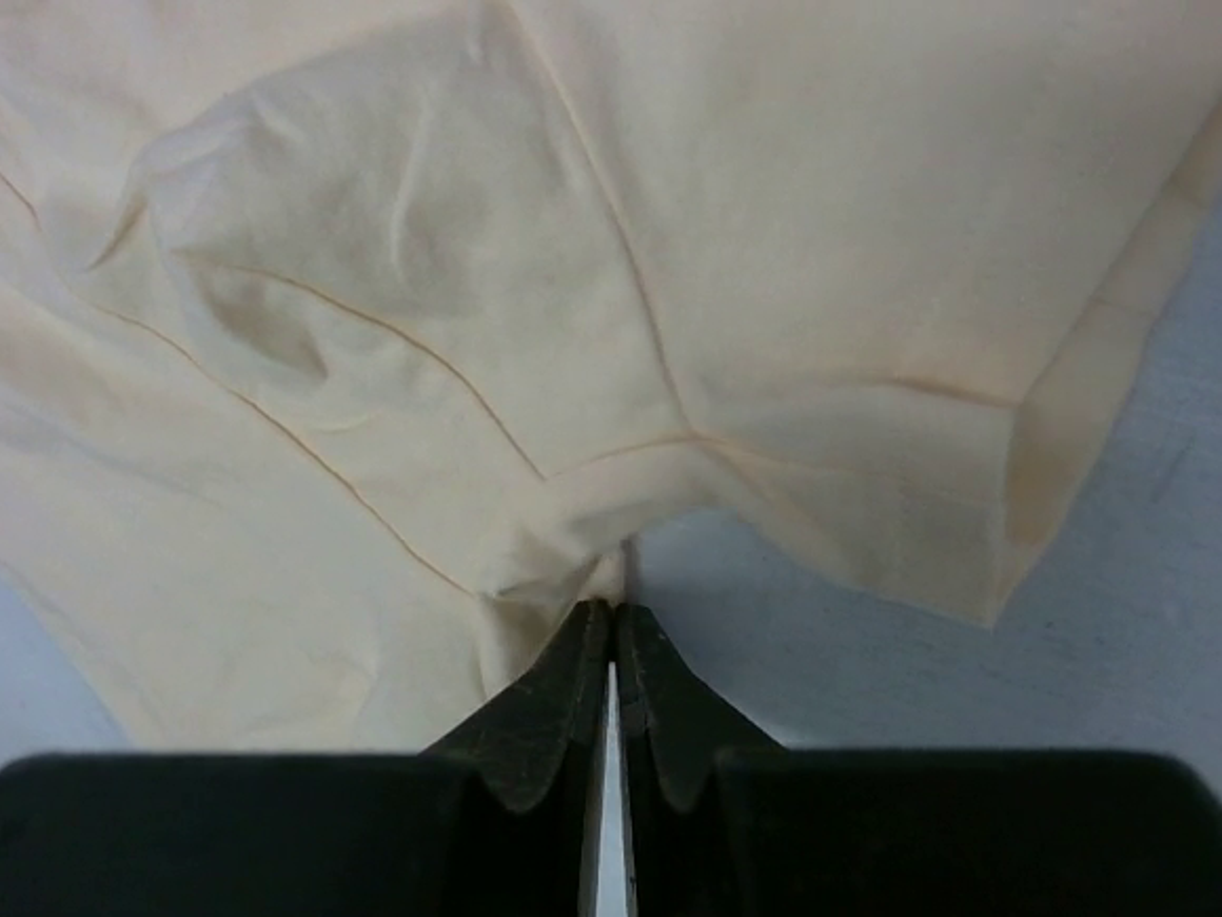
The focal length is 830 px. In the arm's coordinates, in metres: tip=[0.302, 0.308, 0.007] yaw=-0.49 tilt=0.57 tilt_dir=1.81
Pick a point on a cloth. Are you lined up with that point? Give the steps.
Cloth: pixel (359, 310)
Where the gripper would land: (601, 603)
Gap right in the picture ≈ -0.046 m
Gap up in the picture ≈ 0.049 m
Picture right, in the arm's axes = (cos(yaw), sin(yaw)) = (cos(-0.49), sin(-0.49)) = (0.882, -0.471)
Picture up, in the arm's axes = (-sin(yaw), cos(yaw)) = (0.471, 0.882)
Move = gap right × picture right + gap up × picture up = -0.046 × (0.882, -0.471) + 0.049 × (0.471, 0.882) = (-0.017, 0.065) m
New position = tip + move = (0.302, 0.308) + (-0.017, 0.065) = (0.285, 0.373) m
Distance to move = √((-0.017)² + 0.065²) = 0.067 m
Lined up (within 0.02 m)? 0.067 ≥ 0.02, so no
